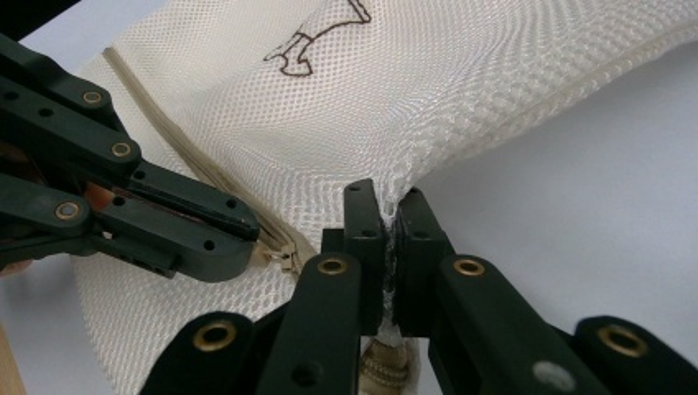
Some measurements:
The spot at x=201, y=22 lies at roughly eleven inches from the camera.
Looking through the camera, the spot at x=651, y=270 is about six inches away.
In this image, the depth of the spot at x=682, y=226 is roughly six inches.
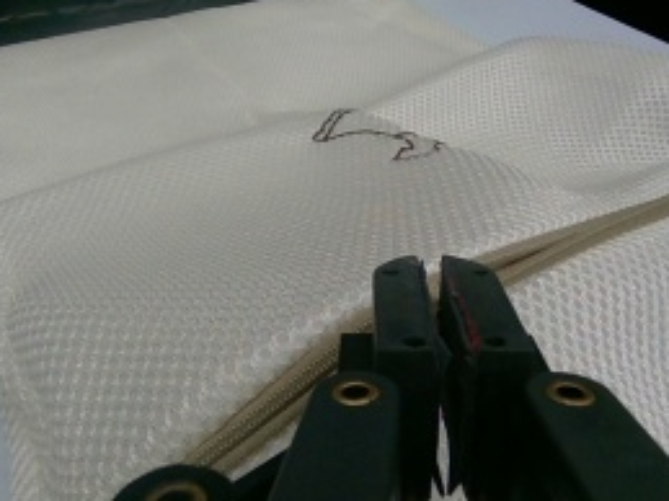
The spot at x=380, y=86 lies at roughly fifteen inches from the camera.
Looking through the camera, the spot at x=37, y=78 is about fourteen inches away.
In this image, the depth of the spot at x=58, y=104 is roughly thirteen inches.
